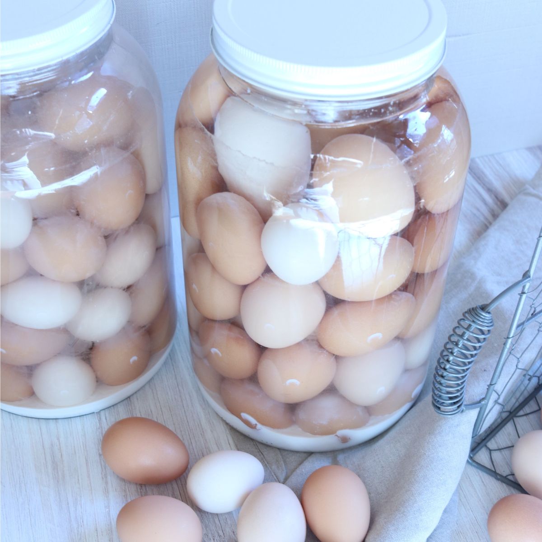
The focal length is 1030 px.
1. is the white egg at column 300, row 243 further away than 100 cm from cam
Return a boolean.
False
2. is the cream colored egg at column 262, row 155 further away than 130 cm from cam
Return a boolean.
False
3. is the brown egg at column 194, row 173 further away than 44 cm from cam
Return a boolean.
True
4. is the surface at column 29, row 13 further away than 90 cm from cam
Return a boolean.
False
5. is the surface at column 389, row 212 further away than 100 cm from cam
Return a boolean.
False
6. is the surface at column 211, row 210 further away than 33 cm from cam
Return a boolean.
True
